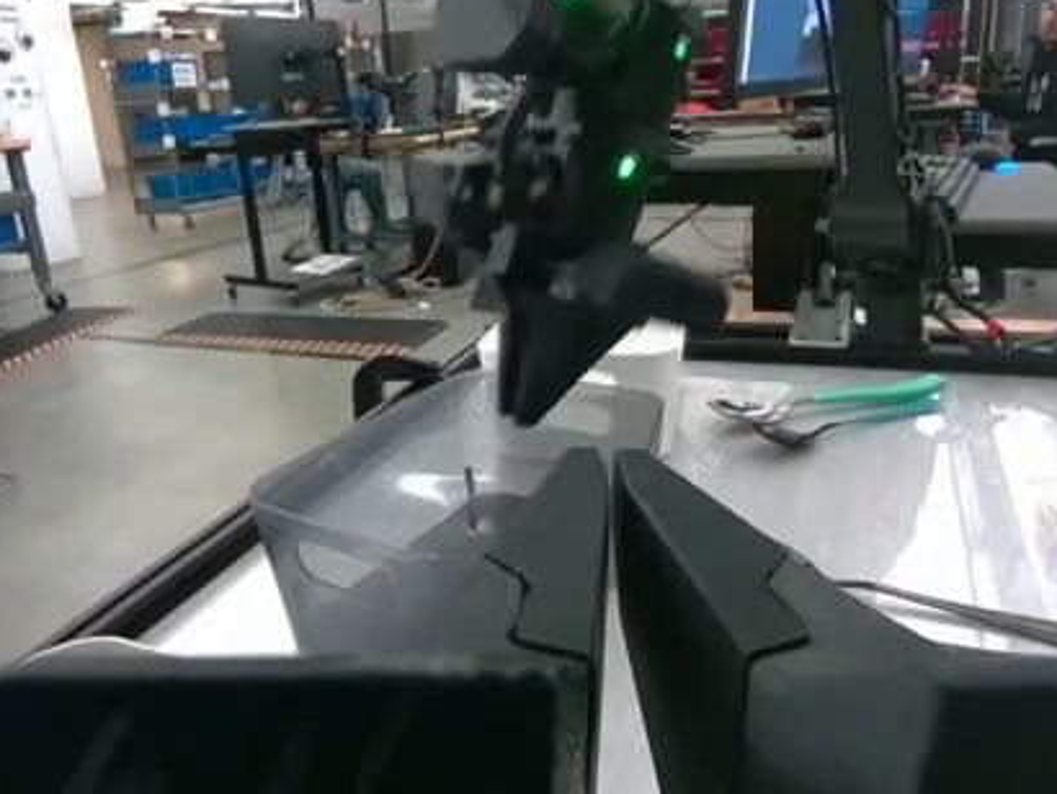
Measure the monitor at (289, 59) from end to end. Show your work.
Physical size ≈ 60.5 cm
Opposite edges: (226, 63), (340, 57)
Apparent size = √((340 - 226)² + (63 - 57)²) = 114 px
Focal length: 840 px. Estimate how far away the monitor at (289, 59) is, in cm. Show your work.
Depth = focal length · physical size / apparent size = 840 · 60.5 / 114 = 445.8 cm
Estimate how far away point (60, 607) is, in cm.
196.1
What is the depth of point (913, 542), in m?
0.449
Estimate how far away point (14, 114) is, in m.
5.460
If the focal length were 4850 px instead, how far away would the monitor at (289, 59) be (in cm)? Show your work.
Depth = focal length · physical size / apparent size = 4850 · 60.5 / 114 = 2573.9 cm
